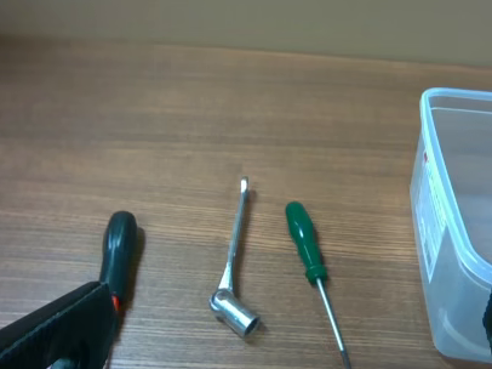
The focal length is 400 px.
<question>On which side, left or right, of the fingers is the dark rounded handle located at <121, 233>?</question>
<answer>Left</answer>
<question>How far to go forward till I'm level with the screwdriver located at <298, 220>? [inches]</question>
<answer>7.4 inches</answer>
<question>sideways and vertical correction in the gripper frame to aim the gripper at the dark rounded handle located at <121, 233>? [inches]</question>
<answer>Left 5.1 inches, down 3.9 inches</answer>
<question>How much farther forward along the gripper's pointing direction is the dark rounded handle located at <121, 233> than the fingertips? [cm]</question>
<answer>15.9 centimetres</answer>
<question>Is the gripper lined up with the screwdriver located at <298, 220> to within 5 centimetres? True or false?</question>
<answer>False</answer>
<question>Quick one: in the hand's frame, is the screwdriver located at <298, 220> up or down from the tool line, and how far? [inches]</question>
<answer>Down 4.2 inches</answer>
